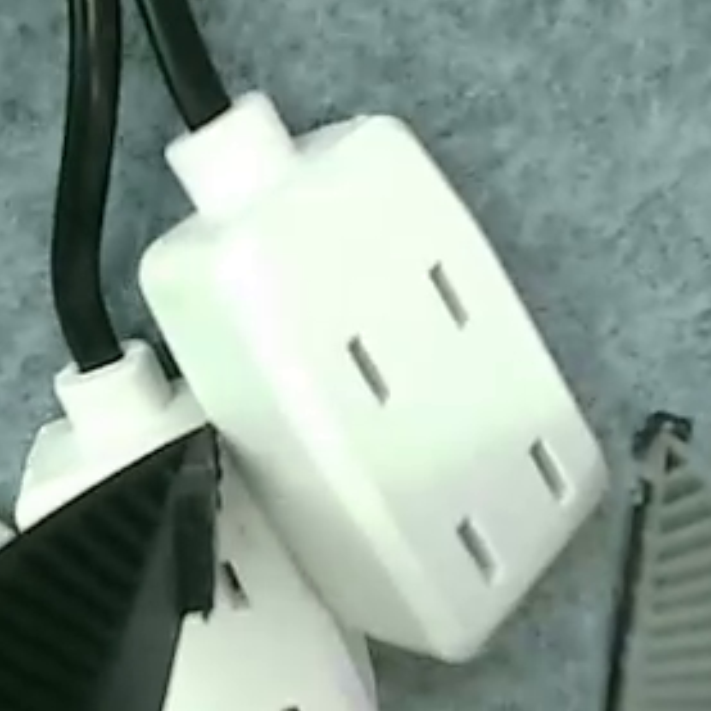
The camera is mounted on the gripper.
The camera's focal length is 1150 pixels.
> Not the length, the width: how wide is the white two-socket outlet block at pixel (355, 342) in cm? Roughly is fine. Don't use digits.
three centimetres
> The length of the white two-socket outlet block at pixel (355, 342) is what in cm? Roughly is fine. Don't use digits.
five centimetres
